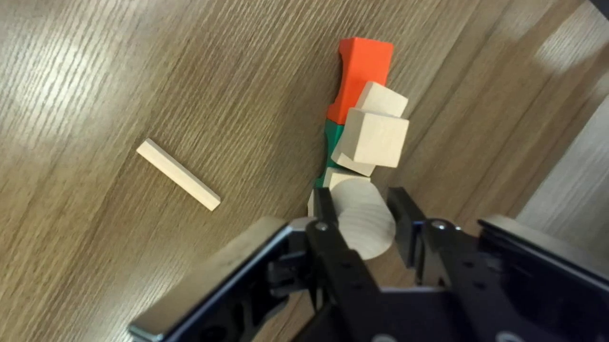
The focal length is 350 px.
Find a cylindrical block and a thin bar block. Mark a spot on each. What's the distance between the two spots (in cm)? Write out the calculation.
Cylindrical block: pixel (365, 230), depth ≈ 16.0 cm
Thin bar block: pixel (178, 175), depth ≈ 25.6 cm
Gap across the image ≈ 12.3 cm
Depth gap = 25.6 − 16.0 = 9.6 cm
Straight-line distance = √(gap across the image² + depth gap²) = √(12.3² + 9.6²) = 15.6 cm
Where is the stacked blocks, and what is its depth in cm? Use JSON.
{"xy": [378, 140], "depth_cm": 21.3}
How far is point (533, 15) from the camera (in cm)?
30.2
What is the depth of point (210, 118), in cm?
26.4
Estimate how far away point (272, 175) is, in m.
0.29
